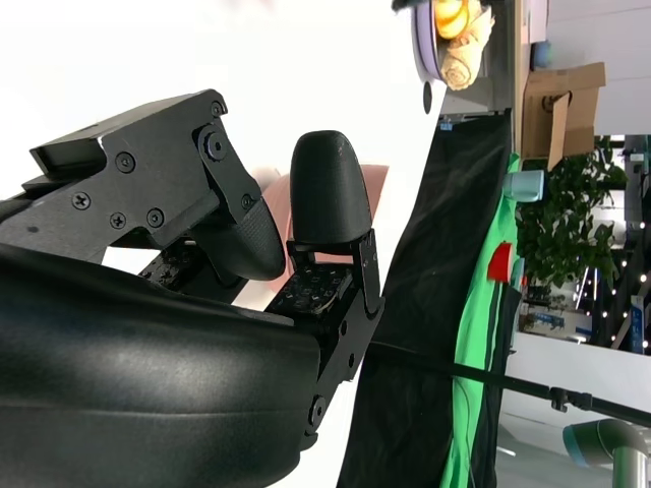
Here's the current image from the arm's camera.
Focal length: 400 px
Input: Measured from the camera, is the spot at [57, 93] farther than the spot at [231, 75]?
[A] No
[B] Yes
Output: [A]
Input: At what distance from the camera does the spot at [446, 217] appear?
[A] 3576 mm
[B] 502 mm
[C] 1859 mm
[D] 966 mm
Output: [D]
Input: How much distance separates the camera from the spot at [599, 188]?
[A] 5277 mm
[B] 2849 mm
[C] 9774 mm
Output: [B]
Input: Along the viewing direction, how far away is the spot at [189, 52]?
[A] 540 mm
[B] 63 mm
[C] 129 mm
[D] 264 mm
Output: [D]
Input: Let me know the depth of the spot at [565, 470].
[A] 2507 mm
[B] 624 mm
[C] 1577 mm
[D] 992 mm
Output: [C]
Input: Give me the range from the camera to the spot at [591, 145].
[A] 1675 mm
[B] 2365 mm
Output: [A]
Input: What distance is there between the spot at [189, 52] and the spot at [591, 145]?
[A] 1879 mm
[B] 442 mm
[C] 715 mm
[D] 1159 mm
Output: [A]
